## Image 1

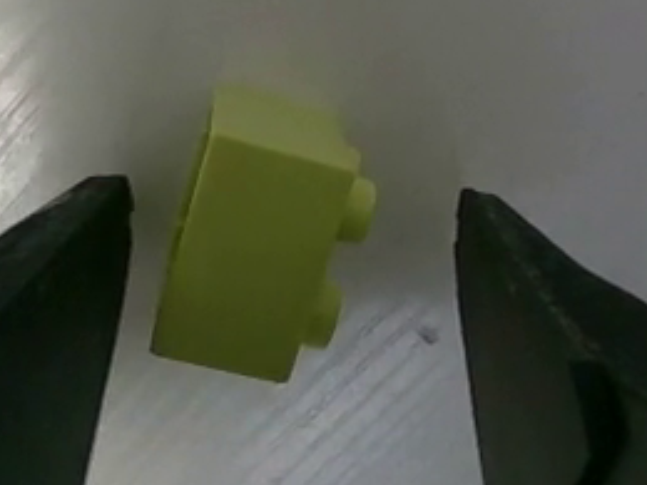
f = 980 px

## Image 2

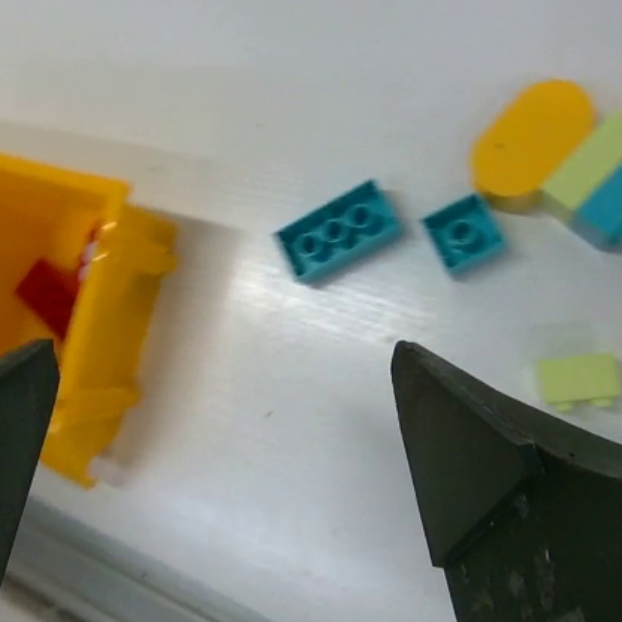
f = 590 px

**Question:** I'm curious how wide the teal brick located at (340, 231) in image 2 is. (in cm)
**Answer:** Measured across, the teal brick located at (340, 231) in image 2 comes to 4 centimeters.

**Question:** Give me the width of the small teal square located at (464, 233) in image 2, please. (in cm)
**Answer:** Width-wise, the small teal square located at (464, 233) in image 2 comes in at 3 centimeters.

